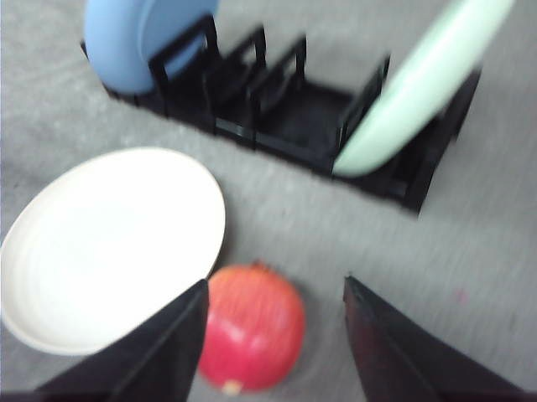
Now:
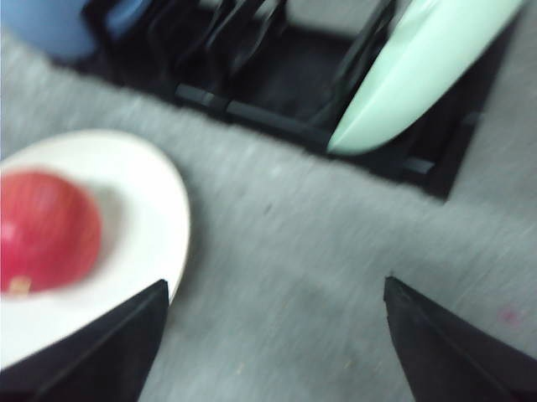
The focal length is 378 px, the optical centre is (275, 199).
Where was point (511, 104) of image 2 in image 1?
[469, 149]
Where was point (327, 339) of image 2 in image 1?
[325, 307]
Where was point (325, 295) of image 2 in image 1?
[324, 276]
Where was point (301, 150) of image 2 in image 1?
[309, 171]
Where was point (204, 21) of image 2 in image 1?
[238, 72]
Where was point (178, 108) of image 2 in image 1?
[213, 136]
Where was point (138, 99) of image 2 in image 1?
[181, 126]
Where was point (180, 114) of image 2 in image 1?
[215, 140]
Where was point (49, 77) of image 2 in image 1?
[108, 105]
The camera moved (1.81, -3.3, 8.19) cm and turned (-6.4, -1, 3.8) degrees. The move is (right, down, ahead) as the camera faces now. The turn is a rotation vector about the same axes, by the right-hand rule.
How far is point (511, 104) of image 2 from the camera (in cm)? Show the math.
Same point in image 1: (469, 149)
Lens distortion: small
Without the rotation = (469, 149) rotated by (6.4, 1, -3.8) degrees = (477, 91)
Parallax in x = 477 − 511 = -34 px
Pixels from centre = 477 − 275 = 202 px
Depth = (focal length × move right − pixels from centre × move ahead) ÷ parallax = (378 × 1.81 − 202 × 8.19) ÷ (-34) = (684.18 − 1654.38) ÷ (-34) = -970.2 ÷ (-34) = 28.5 cm
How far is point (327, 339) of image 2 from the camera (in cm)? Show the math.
Same point in image 1: (325, 307)
Lens distortion: small
Without the rotation = (325, 307) rotated by (6.4, 1, -3.8) degrees = (336, 259)
Parallax in y = 259 − 339 = -80 px
Pixels from centre = 259 − 199 = 60 px
Depth = (focal length × move down − pixels from centre × move ahead) ÷ parallax = (378 × (-3.3) − 60 × 8.19) ÷ (-80) = (-1247.4 − 491.4) ÷ (-80) = -1738.8 ÷ (-80) = 21.7 cm
